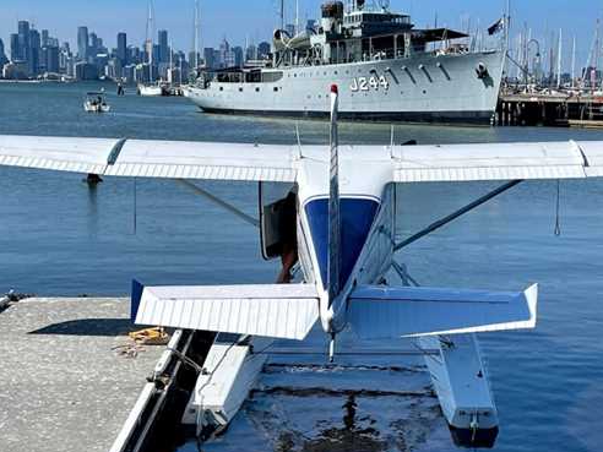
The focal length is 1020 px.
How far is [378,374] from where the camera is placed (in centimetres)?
1352

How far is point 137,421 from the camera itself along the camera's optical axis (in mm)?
9496

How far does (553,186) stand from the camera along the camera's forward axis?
41.2 metres

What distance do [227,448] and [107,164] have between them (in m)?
4.42

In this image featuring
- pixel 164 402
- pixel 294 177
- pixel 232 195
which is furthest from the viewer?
pixel 232 195

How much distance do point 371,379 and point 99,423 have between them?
4.58 meters

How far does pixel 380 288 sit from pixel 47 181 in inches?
1178

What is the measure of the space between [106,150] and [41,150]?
898mm

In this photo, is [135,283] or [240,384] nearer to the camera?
[135,283]

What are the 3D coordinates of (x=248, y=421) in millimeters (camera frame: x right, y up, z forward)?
(-614, -2261, 11693)

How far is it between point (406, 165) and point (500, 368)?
3.09m

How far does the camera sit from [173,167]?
13523 millimetres

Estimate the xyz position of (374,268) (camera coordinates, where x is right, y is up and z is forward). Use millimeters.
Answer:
(817, -480, 11332)

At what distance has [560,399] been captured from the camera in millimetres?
12444

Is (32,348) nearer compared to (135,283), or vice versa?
(135,283)

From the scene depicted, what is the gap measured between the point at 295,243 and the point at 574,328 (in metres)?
4.93

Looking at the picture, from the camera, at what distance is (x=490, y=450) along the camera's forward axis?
10.7 meters

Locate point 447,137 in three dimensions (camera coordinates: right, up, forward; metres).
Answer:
(10.26, 6.18, 70.89)

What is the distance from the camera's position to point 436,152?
13.8 meters

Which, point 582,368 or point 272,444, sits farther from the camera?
point 582,368

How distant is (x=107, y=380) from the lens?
11235 mm

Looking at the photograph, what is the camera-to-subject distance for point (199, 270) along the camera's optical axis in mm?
20706

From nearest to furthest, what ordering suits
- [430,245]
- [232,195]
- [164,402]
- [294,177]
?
[164,402]
[294,177]
[430,245]
[232,195]
